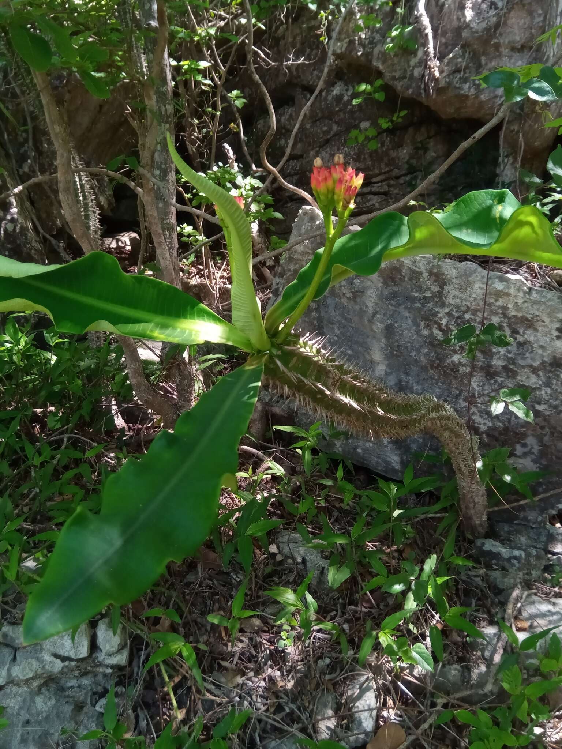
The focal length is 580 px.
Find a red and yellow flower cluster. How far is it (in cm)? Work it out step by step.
Position in the image: (335, 185)
Opposite edges: (321, 159), (348, 214)
Apparent size = sqrt((348 - 321)^2 + (214 - 159)^2) = 61 px
Physical size ≈ 5.5 cm
Distance = focal length * physical size / apparent size = 580 * 5.5 / 61 = 52.3 cm
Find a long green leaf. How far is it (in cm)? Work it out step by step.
Position in the image: (145, 511)
Opposite edges: (30, 642), (261, 365)
Apparent size = sqrt((261 - 30)^2 + (642 - 365)^2) = 361 px
Physical size ≈ 29.5 cm
Distance = focal length * physical size / apparent size = 580 * 29.5 / 361 = 47.4 cm
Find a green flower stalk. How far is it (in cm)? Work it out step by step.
Position in the image: (328, 198)
Opposite edges: (279, 342), (342, 157)
Apparent size = sqrt((342 - 279)^2 + (342 - 157)^2) = 195 px
Physical size ≈ 17.5 cm
Distance = focal length * physical size / apparent size = 580 * 17.5 / 195 = 52.1 cm
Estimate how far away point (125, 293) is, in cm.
61.4
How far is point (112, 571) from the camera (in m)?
0.442
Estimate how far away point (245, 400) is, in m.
0.560
